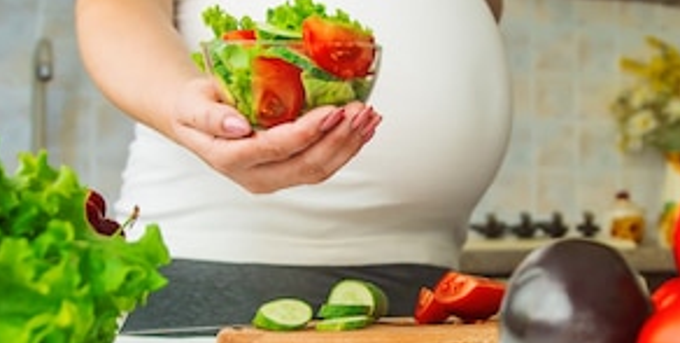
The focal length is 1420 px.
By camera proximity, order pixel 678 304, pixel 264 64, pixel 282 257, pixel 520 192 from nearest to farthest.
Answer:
pixel 678 304
pixel 264 64
pixel 282 257
pixel 520 192

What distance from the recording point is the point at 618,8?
2.99 m

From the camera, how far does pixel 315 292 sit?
1198 mm

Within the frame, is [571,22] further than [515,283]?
Yes

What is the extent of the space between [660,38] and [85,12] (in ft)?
6.90

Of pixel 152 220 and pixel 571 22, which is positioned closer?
pixel 152 220

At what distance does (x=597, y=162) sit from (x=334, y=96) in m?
2.17

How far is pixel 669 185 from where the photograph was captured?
9.55ft

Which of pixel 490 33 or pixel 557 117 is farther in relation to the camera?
pixel 557 117

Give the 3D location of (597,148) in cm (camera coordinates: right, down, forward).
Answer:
(54, -5, 296)

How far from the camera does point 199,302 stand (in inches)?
46.5

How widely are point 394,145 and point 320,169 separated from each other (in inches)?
11.2

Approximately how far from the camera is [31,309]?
577 mm

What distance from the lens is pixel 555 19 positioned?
293 centimetres

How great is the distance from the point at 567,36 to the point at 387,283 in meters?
1.80

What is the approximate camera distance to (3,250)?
0.57 meters

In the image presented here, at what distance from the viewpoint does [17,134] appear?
2.57m

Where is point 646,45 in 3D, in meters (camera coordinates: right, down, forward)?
(0.66, -0.27, 3.00)

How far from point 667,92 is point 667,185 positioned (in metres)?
0.20

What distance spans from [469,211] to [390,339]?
0.53 m

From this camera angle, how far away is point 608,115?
2.97 metres

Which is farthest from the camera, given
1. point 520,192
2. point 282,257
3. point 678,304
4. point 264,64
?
point 520,192

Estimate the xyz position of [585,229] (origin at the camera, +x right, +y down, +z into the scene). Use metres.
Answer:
(0.49, 0.12, 2.82)
